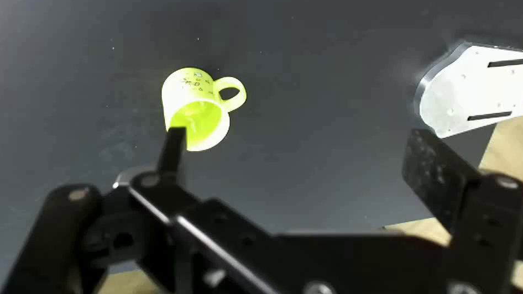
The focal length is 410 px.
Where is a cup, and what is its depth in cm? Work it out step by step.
Position in the image: (194, 117)
Edges: (162, 86), (229, 124)
Span in the image = sqrt((229 - 162)**2 + (124 - 86)**2) = 77 px
True span ~ 11.6 cm
Distance = focal length * true span / span in the image = 410 * 11.6 / 77 = 61.8 cm
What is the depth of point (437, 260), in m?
0.088
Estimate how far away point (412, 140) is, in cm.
15.8
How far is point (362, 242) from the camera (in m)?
0.094
